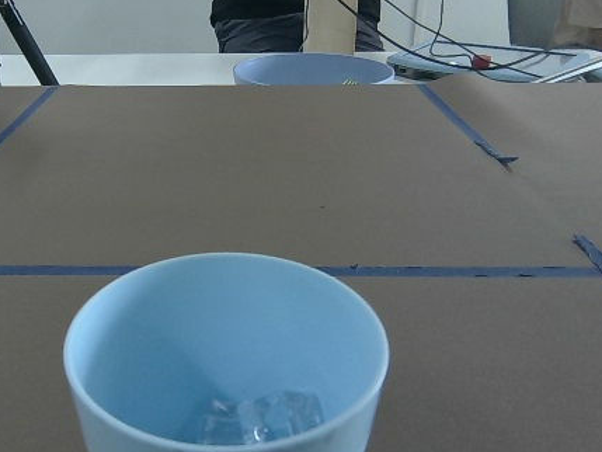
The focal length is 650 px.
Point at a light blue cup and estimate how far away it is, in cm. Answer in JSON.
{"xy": [184, 331], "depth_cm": 19.1}
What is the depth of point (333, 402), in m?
0.182
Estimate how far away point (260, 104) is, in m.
0.644
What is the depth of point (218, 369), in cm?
19.6
